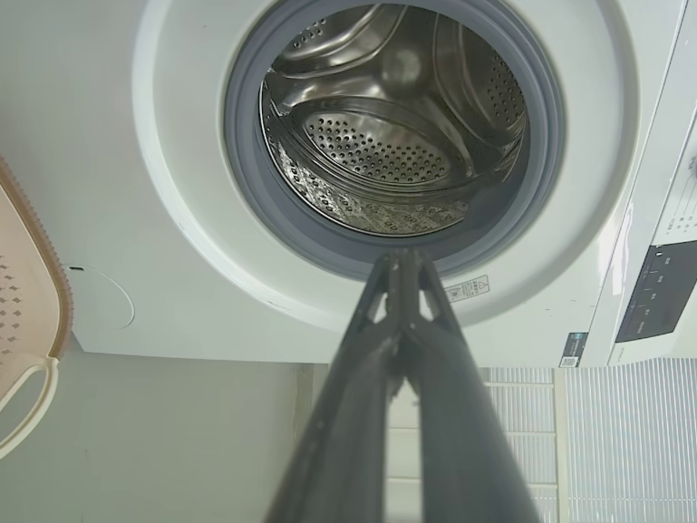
Under 0.38 m from the camera, point [86, 184]?
Answer: Nope.
Find the real distance, not the image one, between point [215, 259] and point [585, 337].
Answer: The distance from point [215, 259] to point [585, 337] is 0.470 m.
In this image, which is closer: point [536, 299] or point [615, 59]?
Answer: Measured from the camera, the closer of point [536, 299] and point [615, 59] is point [615, 59].
